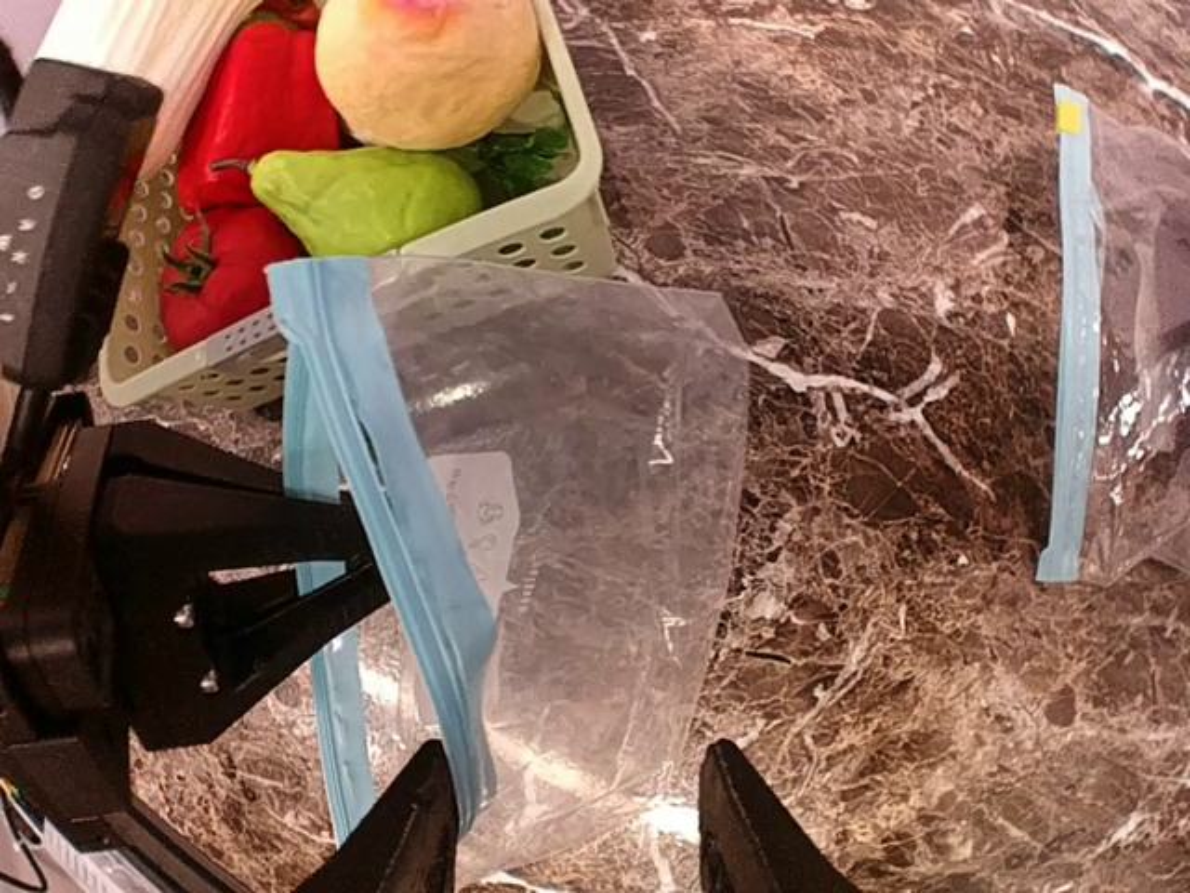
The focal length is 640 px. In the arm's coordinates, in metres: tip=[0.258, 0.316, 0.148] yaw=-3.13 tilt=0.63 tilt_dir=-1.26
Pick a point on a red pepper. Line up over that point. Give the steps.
Red pepper: at (263, 106)
Going straight down, the gripper lands at: (658, 646)
Error right in the picture ≈ -0.141 m
Error up in the picture ≈ 0.204 m
Picture right, in the arm's axes = (cos(yaw), sin(yaw)) = (cos(-3.13), sin(-3.13)) = (-1.000, -0.012)
Picture up, in the arm's axes = (-sin(yaw), cos(yaw)) = (0.012, -1.000)
Move = error right · picture right + error up · picture up = -0.141 · (-1.000, -0.012) + 0.204 · (0.012, -1.000) = (0.143, -0.202) m
Goal = tip + move = (0.258, 0.316) + (0.143, -0.202) = (0.401, 0.114) m
Length of the move = √(0.143² + (-0.202)²) = 0.247 m
Lined up to begin with (within 0.02 m)? 0.247 ≥ 0.02, so no
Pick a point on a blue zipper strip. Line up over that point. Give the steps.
Blue zipper strip: at (1075, 185)
Going straight down, the gripper lands at: (658, 646)
Error right in the picture ≈ 0.173 m
Error up in the picture ≈ 0.162 m
Picture right, in the arm's axes = (cos(yaw), sin(yaw)) = (cos(-3.13), sin(-3.13)) = (-1.000, -0.012)
Picture up, in the arm's axes = (-sin(yaw), cos(yaw)) = (0.012, -1.000)
Move = error right · picture right + error up · picture up = 0.173 · (-1.000, -0.012) + 0.162 · (0.012, -1.000) = (-0.171, -0.164) m
Goal = tip + move = (0.258, 0.316) + (-0.171, -0.164) = (0.087, 0.152) m
Length of the move = √((-0.171)² + (-0.164)²) = 0.237 m
Lined up to begin with (within 0.02 m)? 0.237 ≥ 0.02, so no
